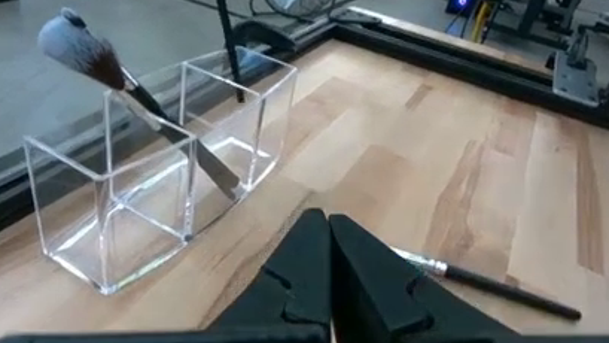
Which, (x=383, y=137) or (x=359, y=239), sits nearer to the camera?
(x=359, y=239)

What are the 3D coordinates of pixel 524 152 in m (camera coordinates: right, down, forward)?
(0.210, -0.018, 0.466)

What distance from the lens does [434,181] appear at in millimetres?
400

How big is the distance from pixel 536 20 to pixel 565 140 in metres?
3.49

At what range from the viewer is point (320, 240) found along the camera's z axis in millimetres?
89

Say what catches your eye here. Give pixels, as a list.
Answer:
- thin brush (222,21)

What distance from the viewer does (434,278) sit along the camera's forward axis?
0.31 metres

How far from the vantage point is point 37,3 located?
8.782ft

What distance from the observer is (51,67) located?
214.1 cm

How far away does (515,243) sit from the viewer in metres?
0.35

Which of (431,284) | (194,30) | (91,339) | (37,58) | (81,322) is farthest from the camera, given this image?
(194,30)

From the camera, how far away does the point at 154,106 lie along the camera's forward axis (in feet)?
0.92

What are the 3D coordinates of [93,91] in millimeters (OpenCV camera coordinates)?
(-916, -344, 2038)

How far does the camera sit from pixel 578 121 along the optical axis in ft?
1.81

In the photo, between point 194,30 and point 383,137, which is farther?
point 194,30

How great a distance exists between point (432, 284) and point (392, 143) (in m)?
0.37

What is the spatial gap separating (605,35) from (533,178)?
0.28 meters

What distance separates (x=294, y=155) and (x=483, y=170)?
0.17m
